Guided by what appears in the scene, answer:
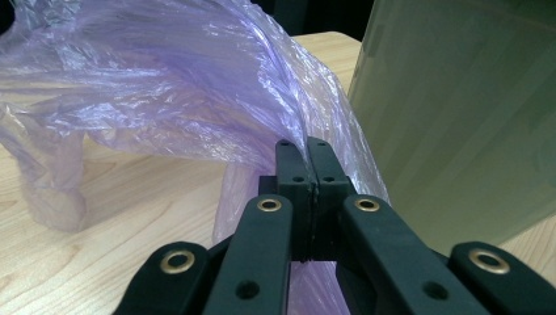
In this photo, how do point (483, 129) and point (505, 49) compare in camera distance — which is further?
point (483, 129)

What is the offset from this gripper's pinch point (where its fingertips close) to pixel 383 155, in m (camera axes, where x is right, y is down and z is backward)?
(0.063, -0.008, -0.083)

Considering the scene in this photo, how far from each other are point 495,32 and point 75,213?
260 mm

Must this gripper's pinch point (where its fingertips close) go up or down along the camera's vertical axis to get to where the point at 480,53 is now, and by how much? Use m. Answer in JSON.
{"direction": "up", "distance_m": 0.055}

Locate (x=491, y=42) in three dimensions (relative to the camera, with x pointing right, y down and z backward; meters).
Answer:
(0.097, -0.052, -0.128)

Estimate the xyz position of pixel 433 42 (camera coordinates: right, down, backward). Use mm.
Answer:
(82, -60, -147)

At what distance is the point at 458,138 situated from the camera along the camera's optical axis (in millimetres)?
156

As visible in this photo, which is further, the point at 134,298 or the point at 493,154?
the point at 493,154

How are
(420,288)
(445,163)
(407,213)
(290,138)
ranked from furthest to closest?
(407,213)
(445,163)
(290,138)
(420,288)

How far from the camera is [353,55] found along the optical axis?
1.824 ft

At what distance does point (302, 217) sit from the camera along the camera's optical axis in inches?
3.42

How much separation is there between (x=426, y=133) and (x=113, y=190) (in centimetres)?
22.2

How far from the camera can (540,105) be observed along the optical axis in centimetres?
12.8

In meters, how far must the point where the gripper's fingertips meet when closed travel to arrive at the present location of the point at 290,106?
0.033

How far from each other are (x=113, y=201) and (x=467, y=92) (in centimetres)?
23.7

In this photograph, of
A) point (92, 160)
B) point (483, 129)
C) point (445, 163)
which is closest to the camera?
point (483, 129)

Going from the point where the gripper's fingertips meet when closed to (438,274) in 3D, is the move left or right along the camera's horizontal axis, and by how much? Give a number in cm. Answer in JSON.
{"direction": "right", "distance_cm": 1.9}

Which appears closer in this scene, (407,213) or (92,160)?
(407,213)

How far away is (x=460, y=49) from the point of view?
137mm

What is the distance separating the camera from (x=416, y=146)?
17.5 centimetres

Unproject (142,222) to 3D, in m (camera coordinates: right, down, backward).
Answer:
(-0.096, 0.047, -0.201)

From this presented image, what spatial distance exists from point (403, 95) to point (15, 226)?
0.851ft

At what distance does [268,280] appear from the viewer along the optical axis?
0.051m

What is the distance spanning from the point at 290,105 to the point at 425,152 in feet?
0.320

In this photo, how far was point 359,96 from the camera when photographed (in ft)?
0.673

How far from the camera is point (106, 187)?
21.7 centimetres

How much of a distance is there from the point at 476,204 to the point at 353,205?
0.467 feet
